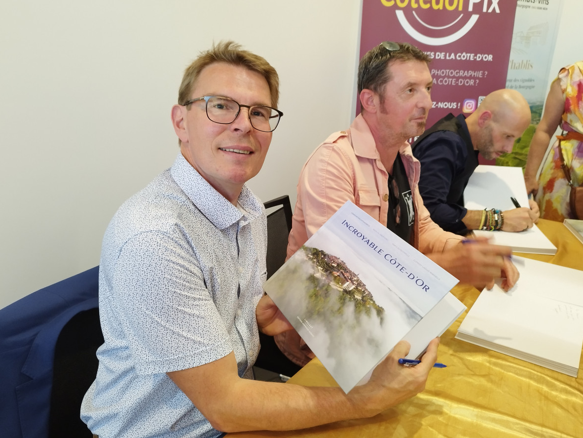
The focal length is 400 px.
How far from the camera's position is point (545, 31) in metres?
3.57

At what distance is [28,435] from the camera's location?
2.95 ft

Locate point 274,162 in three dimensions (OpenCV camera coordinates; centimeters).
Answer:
(-10, -36, 256)

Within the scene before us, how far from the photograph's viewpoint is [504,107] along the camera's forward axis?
217 cm

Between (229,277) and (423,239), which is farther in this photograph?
(423,239)

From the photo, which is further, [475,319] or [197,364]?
[475,319]

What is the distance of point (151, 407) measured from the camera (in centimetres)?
92

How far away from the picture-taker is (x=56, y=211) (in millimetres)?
1485

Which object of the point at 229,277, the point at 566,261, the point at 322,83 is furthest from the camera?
the point at 322,83

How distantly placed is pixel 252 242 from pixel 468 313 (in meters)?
0.71

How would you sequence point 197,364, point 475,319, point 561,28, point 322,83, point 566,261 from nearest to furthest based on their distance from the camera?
point 197,364 → point 475,319 → point 566,261 → point 322,83 → point 561,28

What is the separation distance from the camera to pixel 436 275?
2.48 feet

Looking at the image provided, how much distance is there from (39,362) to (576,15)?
4800 mm

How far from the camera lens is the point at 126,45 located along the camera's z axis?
5.22ft

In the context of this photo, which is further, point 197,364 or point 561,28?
point 561,28

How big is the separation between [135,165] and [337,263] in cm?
121

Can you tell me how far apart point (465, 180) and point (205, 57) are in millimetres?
1711

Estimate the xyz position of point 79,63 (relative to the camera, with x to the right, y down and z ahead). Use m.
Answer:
(-0.75, -0.55, 1.45)

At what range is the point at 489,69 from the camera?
3261mm

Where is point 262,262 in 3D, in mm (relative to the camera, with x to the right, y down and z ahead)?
(-83, 127, 1174)

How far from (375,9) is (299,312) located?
9.35 feet

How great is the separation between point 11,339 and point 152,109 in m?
1.15

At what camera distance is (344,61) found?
3.18 m
